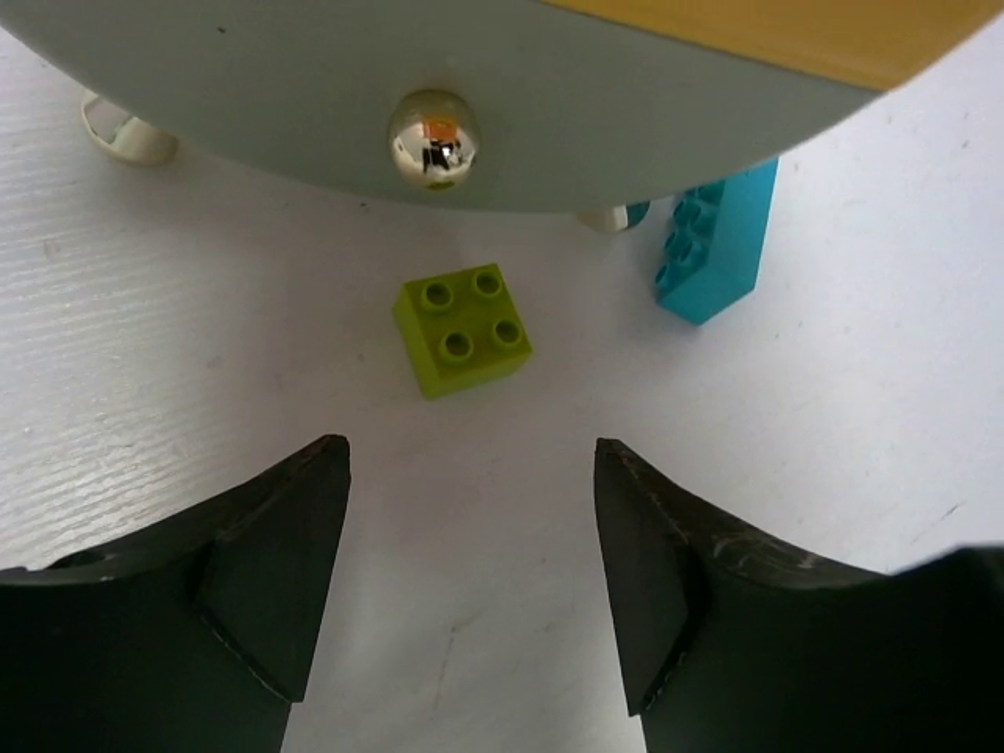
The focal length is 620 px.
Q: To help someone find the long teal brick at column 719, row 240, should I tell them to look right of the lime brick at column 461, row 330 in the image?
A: Yes.
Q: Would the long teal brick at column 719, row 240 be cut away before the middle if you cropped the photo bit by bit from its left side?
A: No.
